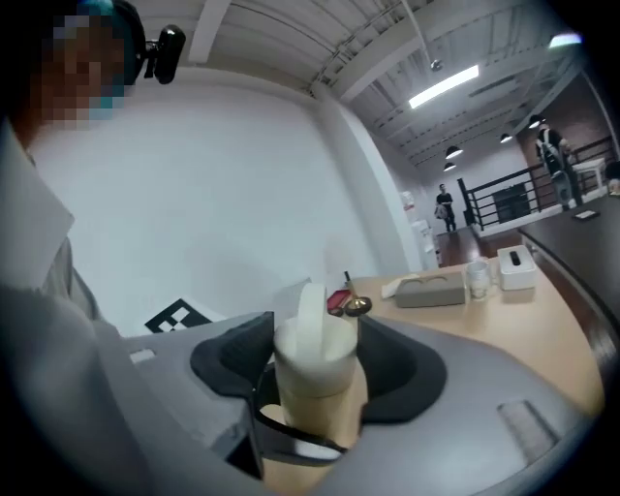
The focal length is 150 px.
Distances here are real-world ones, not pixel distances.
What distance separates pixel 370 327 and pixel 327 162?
1344mm

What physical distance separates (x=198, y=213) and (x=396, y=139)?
14.022 ft

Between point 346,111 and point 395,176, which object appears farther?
point 395,176

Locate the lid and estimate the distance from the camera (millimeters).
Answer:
(312,351), 66 millimeters

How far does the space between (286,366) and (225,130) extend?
3.542 ft

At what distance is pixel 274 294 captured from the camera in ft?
1.954

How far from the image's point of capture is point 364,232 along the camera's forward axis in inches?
49.44

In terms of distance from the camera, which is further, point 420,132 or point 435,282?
point 420,132

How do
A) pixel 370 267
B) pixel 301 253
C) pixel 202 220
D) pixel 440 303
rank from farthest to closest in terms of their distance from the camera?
pixel 370 267 → pixel 301 253 → pixel 202 220 → pixel 440 303

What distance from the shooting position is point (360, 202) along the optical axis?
1.302 meters

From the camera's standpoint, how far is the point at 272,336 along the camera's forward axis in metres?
0.086

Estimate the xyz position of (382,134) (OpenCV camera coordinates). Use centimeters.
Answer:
(143.8, -230.8, 249.9)

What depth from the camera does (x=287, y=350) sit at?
0.074 m

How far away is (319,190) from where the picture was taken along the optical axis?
1018 mm

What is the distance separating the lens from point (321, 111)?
1.277 metres

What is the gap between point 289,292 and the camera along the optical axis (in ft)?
1.928

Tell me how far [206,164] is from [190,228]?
13.42 inches

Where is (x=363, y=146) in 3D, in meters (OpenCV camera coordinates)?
(0.472, -0.918, 1.203)
